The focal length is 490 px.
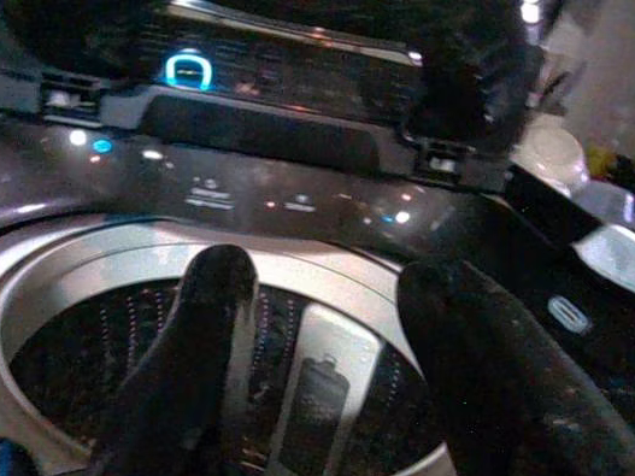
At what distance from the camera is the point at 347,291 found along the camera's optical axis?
541 millimetres

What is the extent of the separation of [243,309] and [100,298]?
451mm

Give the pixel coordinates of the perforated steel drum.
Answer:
(89,359)

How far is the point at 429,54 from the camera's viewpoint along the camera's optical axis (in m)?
0.405

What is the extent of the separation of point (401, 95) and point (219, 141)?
165 mm

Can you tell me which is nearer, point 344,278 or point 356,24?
point 356,24

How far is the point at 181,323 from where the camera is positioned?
6.9cm

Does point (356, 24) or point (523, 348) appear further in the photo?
point (356, 24)

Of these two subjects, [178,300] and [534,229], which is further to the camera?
[534,229]

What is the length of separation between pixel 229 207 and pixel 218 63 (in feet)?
0.429

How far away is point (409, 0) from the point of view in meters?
0.376

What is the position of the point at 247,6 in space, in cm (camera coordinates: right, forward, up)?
(-5.5, 38.3, 18.3)

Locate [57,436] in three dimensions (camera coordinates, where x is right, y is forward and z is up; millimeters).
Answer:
(-145, 261, -110)

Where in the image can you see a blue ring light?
(186,69)

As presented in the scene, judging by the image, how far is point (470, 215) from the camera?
18.19 inches

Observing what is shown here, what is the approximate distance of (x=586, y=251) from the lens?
361mm

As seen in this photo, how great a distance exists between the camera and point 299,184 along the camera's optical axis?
0.460 m

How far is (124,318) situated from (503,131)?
1.336ft

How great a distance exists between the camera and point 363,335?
0.594 m
